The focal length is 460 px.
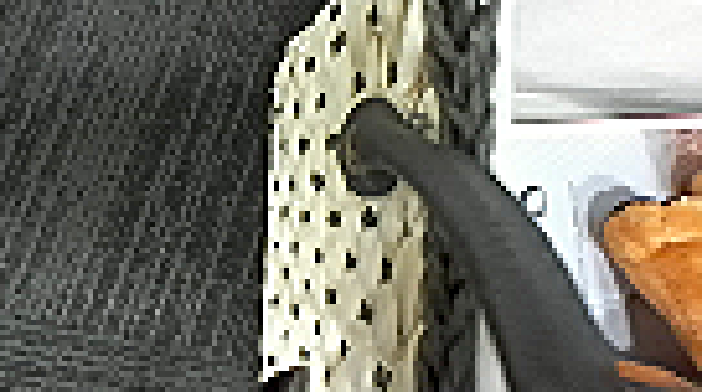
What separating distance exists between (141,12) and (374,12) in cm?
14.6

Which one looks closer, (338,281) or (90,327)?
(338,281)

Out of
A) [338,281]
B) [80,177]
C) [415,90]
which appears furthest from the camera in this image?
[80,177]

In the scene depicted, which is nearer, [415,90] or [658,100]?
[415,90]

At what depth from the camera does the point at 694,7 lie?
174 mm

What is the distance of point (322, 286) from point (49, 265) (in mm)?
130

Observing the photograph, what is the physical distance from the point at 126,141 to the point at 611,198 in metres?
0.235

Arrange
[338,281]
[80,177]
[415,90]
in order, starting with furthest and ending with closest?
[80,177], [338,281], [415,90]

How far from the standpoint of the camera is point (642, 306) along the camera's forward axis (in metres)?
0.213

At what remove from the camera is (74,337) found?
0.216m

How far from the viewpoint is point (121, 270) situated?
0.225 meters

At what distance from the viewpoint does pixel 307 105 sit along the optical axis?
0.635 ft

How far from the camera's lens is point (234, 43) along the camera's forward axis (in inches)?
9.83

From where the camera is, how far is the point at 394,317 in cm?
12.7

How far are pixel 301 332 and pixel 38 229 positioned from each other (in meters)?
0.128

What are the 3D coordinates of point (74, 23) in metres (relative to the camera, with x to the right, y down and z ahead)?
(-0.129, -0.081, 0.219)

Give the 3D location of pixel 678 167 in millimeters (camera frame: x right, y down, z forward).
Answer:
(172, -15, 236)

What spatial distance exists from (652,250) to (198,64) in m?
0.230

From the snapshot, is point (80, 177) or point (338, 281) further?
point (80, 177)

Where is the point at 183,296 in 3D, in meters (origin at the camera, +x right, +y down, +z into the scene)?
(-0.084, 0.051, 0.236)

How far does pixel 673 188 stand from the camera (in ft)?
0.764

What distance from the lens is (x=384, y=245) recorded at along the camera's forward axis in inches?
5.29

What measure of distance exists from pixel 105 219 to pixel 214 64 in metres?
0.094
